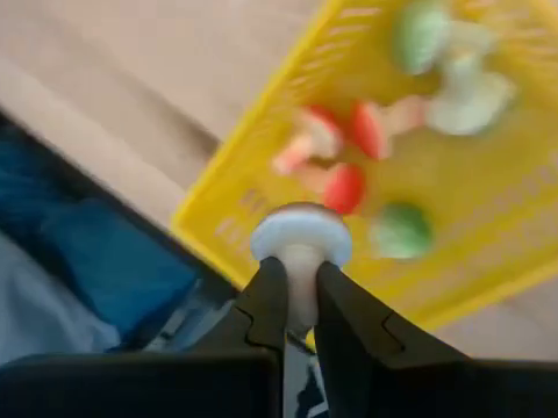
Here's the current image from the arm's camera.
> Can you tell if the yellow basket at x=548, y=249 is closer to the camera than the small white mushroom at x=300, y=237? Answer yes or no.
no
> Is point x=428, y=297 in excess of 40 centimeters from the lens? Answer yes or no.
no
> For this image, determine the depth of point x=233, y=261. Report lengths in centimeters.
The camera is 18.2 centimeters from point x=233, y=261.
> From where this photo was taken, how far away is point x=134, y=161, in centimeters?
Around 24.3 centimeters.
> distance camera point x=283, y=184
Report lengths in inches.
Estimated at 8.1 inches.
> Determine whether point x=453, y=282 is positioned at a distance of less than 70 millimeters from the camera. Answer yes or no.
no
